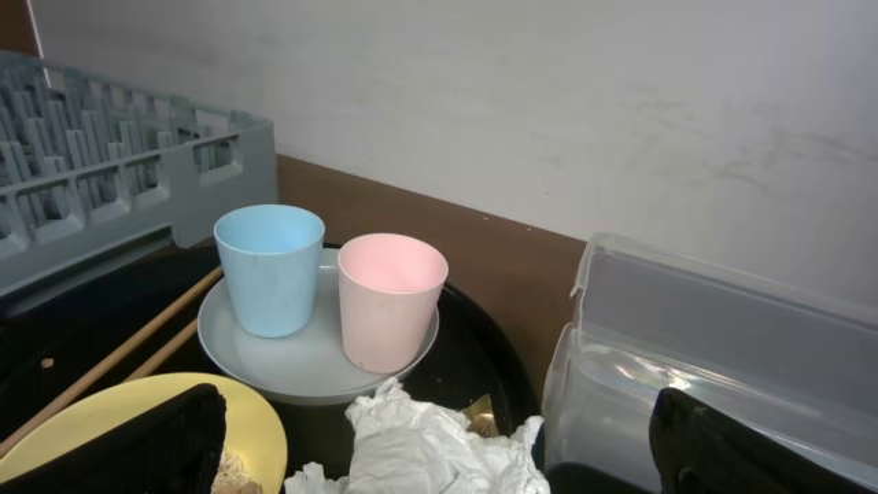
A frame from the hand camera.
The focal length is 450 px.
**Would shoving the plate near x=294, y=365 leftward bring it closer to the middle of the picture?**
no

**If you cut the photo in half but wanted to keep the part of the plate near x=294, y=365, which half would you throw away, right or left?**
right

